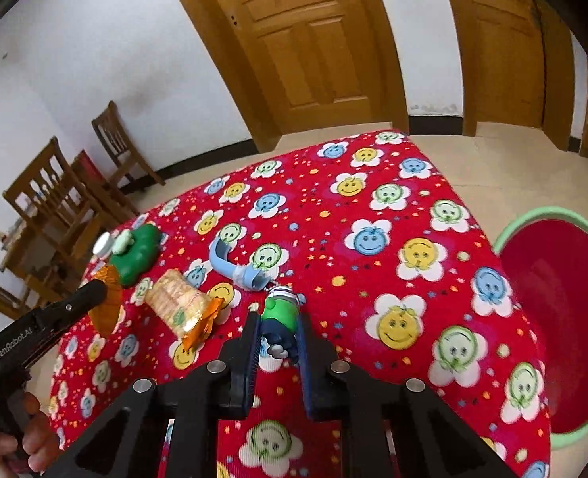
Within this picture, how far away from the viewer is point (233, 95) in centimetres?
127.3

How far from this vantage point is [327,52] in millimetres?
1138

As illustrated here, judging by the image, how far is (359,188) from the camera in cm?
22.9

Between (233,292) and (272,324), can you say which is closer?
(272,324)

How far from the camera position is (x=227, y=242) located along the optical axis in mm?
237

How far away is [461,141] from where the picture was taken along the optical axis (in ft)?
3.594

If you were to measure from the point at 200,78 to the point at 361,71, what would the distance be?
3.158 ft

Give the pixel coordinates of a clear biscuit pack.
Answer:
(177, 302)

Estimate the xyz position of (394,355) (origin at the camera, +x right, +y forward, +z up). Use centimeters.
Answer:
(6.0, 12.3, -6.6)

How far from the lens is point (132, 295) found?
0.240 meters

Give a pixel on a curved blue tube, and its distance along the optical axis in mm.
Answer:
[227, 263], 194 mm

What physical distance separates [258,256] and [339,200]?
91 mm

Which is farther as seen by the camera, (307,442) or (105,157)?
(105,157)

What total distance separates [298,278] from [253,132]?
4.945 ft

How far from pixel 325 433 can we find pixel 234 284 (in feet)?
0.447

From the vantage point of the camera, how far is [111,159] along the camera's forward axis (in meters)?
1.750

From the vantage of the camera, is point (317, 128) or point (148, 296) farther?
point (317, 128)

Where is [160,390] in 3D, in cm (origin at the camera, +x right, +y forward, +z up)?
(-4.5, 6.3, -5.1)

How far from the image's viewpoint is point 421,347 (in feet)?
0.394
